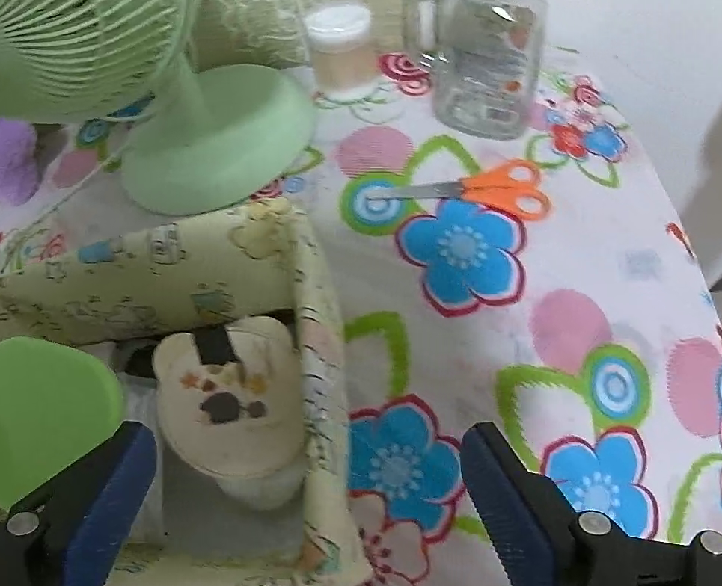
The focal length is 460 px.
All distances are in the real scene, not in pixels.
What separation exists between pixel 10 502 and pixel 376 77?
0.384 meters

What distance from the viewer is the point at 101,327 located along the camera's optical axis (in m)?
0.233

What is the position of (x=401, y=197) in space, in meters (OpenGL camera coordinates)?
(0.028, 0.065, -0.310)

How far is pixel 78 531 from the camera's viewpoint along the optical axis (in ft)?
0.207

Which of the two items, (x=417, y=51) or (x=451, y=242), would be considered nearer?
(x=451, y=242)

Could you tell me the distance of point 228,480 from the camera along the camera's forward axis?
18.7 cm

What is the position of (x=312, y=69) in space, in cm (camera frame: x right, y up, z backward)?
(-3.7, 19.1, -35.9)

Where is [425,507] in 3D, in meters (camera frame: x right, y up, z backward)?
(0.035, -0.108, -0.216)

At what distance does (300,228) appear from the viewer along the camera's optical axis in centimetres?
18.4

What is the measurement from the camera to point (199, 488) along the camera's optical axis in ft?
0.727

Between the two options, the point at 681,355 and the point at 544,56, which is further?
the point at 544,56

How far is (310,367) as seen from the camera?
15.5 cm

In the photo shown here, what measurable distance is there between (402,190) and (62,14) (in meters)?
0.237

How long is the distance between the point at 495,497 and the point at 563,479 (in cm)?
15.2

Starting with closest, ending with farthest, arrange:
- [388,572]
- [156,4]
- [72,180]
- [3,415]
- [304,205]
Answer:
[3,415], [156,4], [388,572], [304,205], [72,180]

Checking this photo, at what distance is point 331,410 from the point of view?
0.158 m

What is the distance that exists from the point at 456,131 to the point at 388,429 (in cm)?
22.8

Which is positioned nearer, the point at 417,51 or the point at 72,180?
the point at 417,51

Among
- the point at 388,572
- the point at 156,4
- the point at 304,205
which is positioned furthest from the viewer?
the point at 304,205

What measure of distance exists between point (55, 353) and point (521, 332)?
0.236m

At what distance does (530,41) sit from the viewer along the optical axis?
25.0cm

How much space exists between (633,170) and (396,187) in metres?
0.192

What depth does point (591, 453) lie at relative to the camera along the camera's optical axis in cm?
21.9
